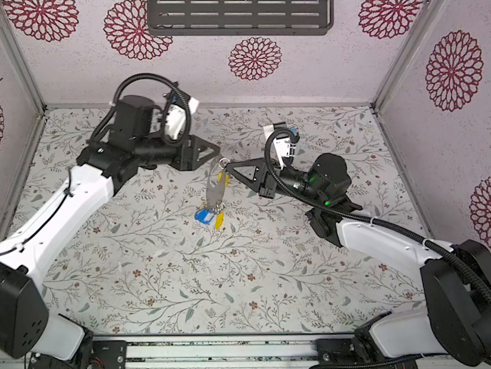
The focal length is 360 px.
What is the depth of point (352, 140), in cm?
114.5
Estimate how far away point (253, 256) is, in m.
0.905
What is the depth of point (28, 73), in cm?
115.2
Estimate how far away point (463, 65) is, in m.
0.902
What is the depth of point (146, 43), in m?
1.095
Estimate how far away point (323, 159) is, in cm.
64.0
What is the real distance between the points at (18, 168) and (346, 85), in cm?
112.5
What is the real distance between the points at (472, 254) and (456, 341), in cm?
11.1
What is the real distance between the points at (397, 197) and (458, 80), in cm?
34.7
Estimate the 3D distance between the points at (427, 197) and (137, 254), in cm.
84.4
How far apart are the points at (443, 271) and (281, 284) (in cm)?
46.5
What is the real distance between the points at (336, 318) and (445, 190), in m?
0.465
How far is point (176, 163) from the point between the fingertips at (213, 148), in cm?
10.5
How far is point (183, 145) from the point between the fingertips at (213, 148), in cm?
11.0
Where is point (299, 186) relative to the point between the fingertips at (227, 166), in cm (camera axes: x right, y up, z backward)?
13.6, -3.6, 4.3
